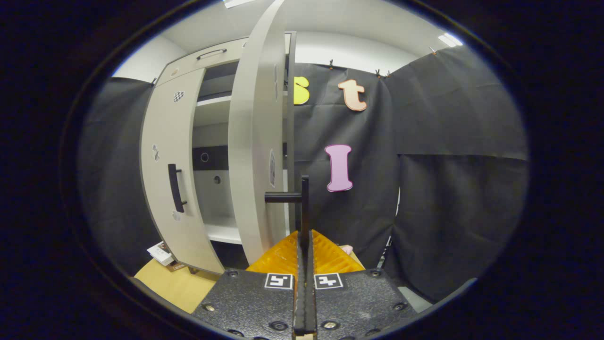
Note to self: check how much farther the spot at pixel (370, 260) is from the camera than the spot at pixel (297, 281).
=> around 60 centimeters
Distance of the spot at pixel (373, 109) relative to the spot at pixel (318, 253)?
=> around 74 centimeters
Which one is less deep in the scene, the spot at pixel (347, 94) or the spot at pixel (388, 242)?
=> the spot at pixel (347, 94)
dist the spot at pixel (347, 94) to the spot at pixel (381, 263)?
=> around 106 centimeters
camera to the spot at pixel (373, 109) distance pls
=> around 61 centimeters
